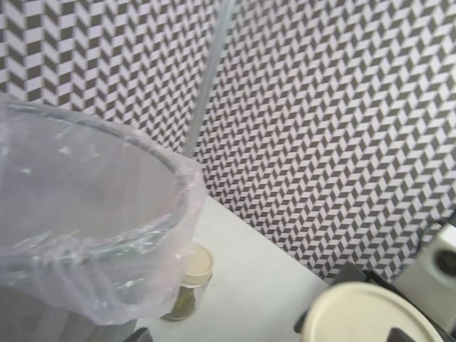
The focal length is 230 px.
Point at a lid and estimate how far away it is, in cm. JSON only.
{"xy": [199, 272], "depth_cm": 37.6}
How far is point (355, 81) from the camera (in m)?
0.608
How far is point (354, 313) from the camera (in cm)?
14.6
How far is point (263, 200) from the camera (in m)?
0.794
